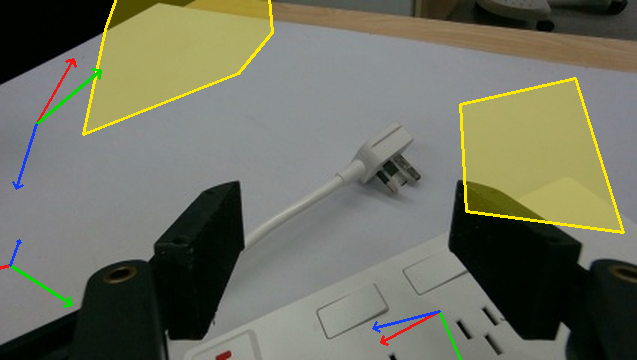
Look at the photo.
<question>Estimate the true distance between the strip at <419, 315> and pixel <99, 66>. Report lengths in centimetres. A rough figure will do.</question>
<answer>48 cm.</answer>
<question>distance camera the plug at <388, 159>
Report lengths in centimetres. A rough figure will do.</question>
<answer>20 cm.</answer>
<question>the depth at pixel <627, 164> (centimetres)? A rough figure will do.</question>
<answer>20 cm.</answer>
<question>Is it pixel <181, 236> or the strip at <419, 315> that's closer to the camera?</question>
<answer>Pixel <181, 236>.</answer>
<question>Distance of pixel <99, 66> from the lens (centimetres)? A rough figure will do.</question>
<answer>42 cm.</answer>
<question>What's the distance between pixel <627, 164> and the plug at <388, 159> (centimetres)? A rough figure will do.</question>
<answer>15 cm.</answer>
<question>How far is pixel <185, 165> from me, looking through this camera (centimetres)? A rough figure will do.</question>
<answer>26 cm.</answer>
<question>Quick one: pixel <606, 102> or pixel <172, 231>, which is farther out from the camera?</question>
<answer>Pixel <606, 102>.</answer>
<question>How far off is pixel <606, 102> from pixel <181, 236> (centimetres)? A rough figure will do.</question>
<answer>30 cm.</answer>
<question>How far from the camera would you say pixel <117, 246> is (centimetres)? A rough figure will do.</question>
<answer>22 cm.</answer>
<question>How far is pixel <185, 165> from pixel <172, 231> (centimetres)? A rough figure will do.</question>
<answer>21 cm.</answer>
